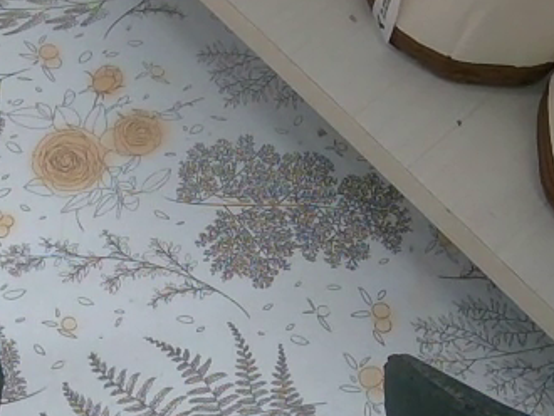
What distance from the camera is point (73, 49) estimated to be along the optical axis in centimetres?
38.6

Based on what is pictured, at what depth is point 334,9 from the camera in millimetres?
348

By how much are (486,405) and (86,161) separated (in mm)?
289

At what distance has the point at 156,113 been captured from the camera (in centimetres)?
37.8

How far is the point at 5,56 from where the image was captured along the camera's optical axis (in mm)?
375

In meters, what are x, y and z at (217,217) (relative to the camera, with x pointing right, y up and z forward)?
(-0.033, -0.005, 0.359)

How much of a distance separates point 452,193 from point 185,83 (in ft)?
0.547

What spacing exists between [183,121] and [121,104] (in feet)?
0.120

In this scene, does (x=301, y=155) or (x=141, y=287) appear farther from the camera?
(x=301, y=155)

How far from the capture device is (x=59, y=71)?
0.378m

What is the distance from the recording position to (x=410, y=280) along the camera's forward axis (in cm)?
36.6

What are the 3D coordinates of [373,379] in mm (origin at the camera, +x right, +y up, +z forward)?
(49, -88, 338)

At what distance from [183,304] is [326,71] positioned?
0.134m

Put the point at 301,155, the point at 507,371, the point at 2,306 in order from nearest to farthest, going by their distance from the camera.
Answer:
the point at 2,306
the point at 507,371
the point at 301,155

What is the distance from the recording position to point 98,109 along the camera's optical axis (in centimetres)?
37.2

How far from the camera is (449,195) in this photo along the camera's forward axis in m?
0.315

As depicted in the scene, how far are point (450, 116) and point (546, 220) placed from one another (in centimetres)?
6.6

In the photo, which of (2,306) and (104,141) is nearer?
(2,306)

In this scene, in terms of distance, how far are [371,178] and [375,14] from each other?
0.090 metres

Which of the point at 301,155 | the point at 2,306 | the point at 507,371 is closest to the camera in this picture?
the point at 2,306

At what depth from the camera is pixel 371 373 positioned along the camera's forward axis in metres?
0.339

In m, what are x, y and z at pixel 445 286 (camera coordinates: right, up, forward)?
(0.091, -0.043, 0.369)
